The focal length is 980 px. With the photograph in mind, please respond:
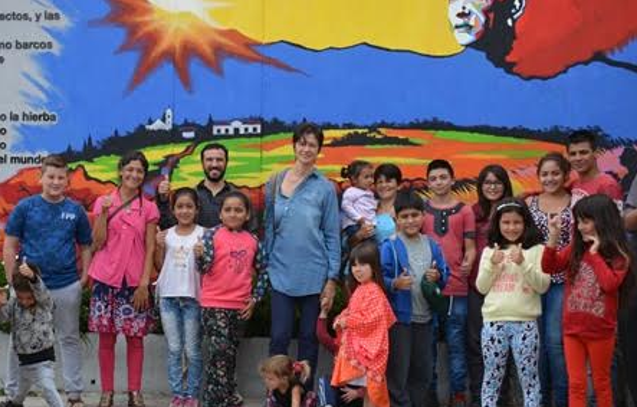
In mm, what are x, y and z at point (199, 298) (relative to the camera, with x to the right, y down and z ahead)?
(-808, 642, 6609)

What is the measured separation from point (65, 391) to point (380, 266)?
8.70 feet

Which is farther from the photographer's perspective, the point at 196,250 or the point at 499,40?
the point at 499,40

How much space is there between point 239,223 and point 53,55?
2.73 meters

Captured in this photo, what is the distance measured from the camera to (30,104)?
27.1 ft

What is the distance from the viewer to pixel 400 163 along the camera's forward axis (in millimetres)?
7889

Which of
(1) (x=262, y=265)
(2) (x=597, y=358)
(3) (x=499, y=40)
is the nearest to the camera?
(2) (x=597, y=358)

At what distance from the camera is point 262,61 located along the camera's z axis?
803cm

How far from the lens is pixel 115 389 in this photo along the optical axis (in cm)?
729

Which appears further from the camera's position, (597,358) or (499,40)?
(499,40)

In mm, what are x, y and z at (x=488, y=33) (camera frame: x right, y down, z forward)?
(1363, -1364, 7899)

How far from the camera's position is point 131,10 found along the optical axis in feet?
26.8

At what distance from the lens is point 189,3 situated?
8096 millimetres

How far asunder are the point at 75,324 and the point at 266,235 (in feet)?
4.79

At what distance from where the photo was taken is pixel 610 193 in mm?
6592

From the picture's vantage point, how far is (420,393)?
6.44m

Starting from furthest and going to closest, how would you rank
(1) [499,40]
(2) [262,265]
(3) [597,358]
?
(1) [499,40], (2) [262,265], (3) [597,358]

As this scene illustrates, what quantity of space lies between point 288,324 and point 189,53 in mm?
2753

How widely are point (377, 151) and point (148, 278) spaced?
2226 millimetres

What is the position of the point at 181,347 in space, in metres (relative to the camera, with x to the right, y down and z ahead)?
(-0.94, 0.98, 6.68)

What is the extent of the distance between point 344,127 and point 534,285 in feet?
8.50

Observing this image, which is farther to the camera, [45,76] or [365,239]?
[45,76]

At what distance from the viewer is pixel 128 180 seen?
6.79 m
